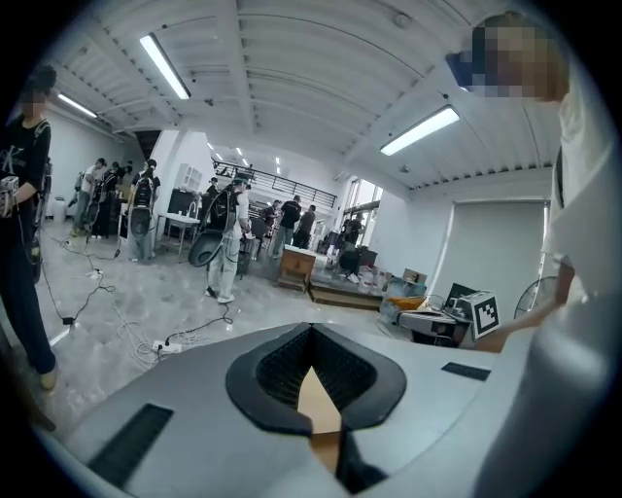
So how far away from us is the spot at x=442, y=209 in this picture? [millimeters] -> It's 2493 millimeters away.
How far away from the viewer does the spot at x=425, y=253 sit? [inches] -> It's about 109 inches away.
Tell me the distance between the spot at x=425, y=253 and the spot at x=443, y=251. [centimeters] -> About 42 centimeters apart.
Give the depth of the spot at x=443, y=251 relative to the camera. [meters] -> It's about 2.40 meters away.
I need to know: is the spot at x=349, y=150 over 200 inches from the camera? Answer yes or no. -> no
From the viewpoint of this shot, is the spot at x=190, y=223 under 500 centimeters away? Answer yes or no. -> yes
